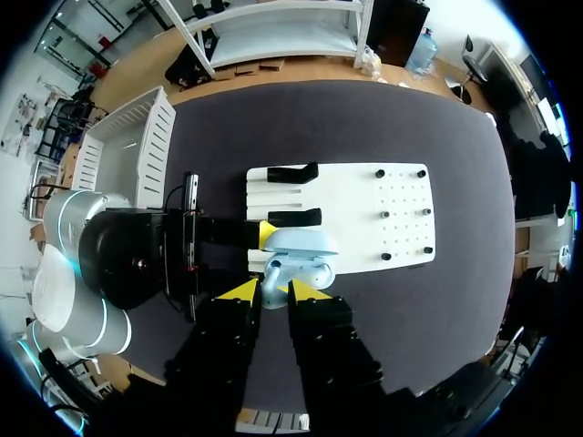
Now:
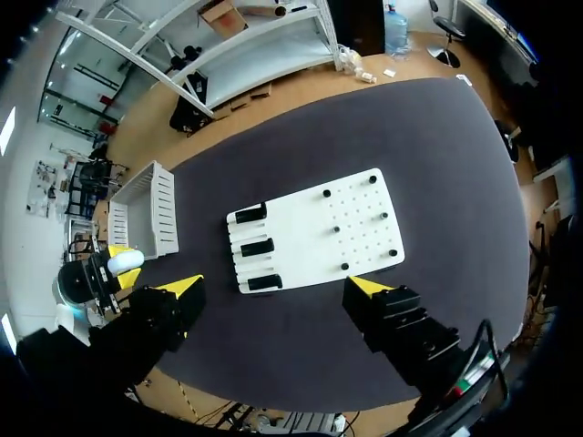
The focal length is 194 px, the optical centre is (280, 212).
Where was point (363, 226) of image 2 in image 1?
[407, 217]
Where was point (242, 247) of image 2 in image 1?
[270, 214]
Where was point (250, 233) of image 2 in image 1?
[279, 199]
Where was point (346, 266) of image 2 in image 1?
[388, 256]
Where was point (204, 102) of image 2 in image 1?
[209, 59]
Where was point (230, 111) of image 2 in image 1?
[234, 75]
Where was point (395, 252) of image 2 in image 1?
[431, 250]
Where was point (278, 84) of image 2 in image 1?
[291, 62]
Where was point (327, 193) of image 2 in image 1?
[380, 173]
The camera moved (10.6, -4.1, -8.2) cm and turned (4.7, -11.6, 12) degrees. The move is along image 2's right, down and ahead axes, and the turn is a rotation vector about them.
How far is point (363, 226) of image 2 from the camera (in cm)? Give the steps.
Same point in image 1: (407, 217)
Lens distortion: too large to triangulate
Depth by eye: about 28.5 cm
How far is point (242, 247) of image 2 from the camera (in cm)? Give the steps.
Same point in image 1: (270, 214)
Lens distortion: small
With the camera's turn undone = (270, 214) rotated by (-4.7, 11.6, -12) degrees = (312, 228)
Parallax in x = 312 - 242 = 70 px
Pixels from centre = 312 - 280 = 32 px
Depth = (focal length * move right - pixels from centre * move ahead) / parallax = (194 * 10.6 - 32 * (-8.2)) / 70 = (2056.4 - (-262.4)) / 70 = 2318.8 / 70 = 33.1 cm
